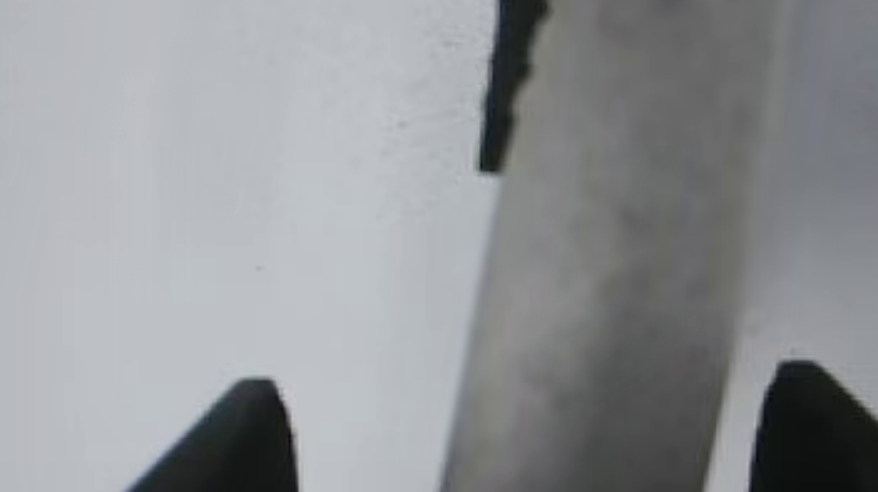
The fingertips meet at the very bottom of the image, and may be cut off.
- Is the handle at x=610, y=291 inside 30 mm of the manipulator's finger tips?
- no
